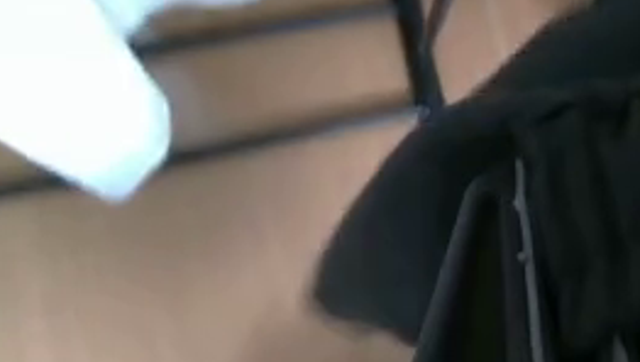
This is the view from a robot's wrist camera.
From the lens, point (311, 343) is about 1.184 m away.
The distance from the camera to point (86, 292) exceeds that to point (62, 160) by 0.426 m.
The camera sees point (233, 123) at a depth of 1.237 m.
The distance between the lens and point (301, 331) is 1.187 m.
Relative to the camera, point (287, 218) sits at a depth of 1.216 m.
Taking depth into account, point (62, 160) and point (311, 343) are 0.527 m apart.
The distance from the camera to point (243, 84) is 1.250 m.
